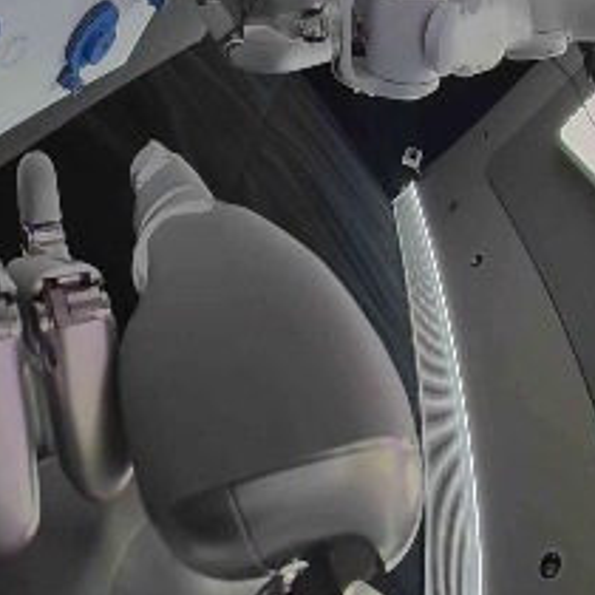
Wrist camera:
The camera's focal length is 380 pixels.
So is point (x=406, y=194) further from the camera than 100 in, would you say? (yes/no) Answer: Yes
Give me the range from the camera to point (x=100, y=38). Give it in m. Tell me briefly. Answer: Point (x=100, y=38) has a depth from the camera of 0.256 m.
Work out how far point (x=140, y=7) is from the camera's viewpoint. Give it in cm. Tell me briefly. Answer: From where the picture was taken, point (x=140, y=7) is about 32.5 cm away.
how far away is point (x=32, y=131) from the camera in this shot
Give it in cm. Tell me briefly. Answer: Point (x=32, y=131) is at a depth of 29.6 cm.
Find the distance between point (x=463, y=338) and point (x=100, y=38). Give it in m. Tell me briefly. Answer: The estimated distance from point (x=100, y=38) to point (x=463, y=338) is 2.064 m.
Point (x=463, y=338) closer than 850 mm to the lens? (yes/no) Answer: No
